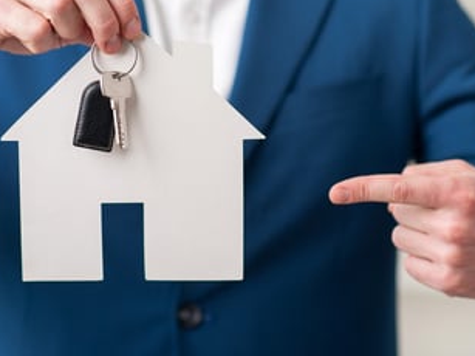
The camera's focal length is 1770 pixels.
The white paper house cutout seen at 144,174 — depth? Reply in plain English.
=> Its depth is about 133 cm.
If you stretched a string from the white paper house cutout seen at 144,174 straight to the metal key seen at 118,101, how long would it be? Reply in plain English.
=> Around 6 cm, point to point.
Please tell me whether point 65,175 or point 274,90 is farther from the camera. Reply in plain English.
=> Point 274,90 lies farther out.
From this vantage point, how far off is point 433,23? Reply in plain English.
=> About 170 cm from the camera.
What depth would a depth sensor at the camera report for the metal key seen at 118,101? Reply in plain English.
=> The camera is 131 cm from the metal key seen at 118,101.
